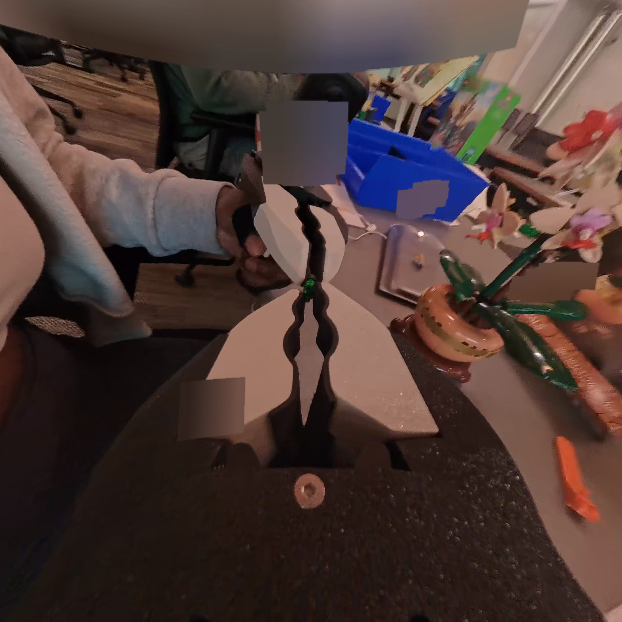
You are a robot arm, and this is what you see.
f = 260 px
[request] What's the range from the camera to point (9, 217)?
[reply] Roughly 15.9 cm
[request] Which sits further from the lens, point (42, 477) or point (170, 196)?
[reply] Point (170, 196)
[request] Which of the two, point (35, 83) or point (515, 406), is further from the camera?
[reply] Point (35, 83)
[request] Estimate the true distance between point (515, 406) and point (42, 477).
[reply] Roughly 42.1 cm
[request] In this image, which is closer: point (121, 402) or point (358, 121)?
[reply] Point (121, 402)
